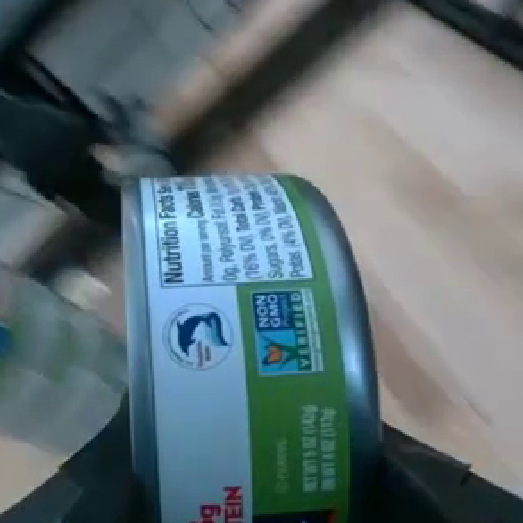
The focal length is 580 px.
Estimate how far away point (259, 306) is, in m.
0.08
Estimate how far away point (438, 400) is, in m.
0.39
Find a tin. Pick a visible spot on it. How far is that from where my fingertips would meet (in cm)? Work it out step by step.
Where the fingertips would meet: at (248, 425), depth ~ 10.9 cm
Tin: at (250, 402), depth ~ 7.7 cm
Ahead = object depth - fingertip depth = 7.7 - 10.9 = -3.2 cm
Right of the fingertips ~ -0.3 cm
Down from the fingertips ~ -0.8 cm
Total distance = sqrt(ahead**2 + right**2 + down**2) = sqrt((-3.2)**2 + (-0.3)**2 + (-0.8)**2) = 3.3 cm
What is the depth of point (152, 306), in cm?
8.1
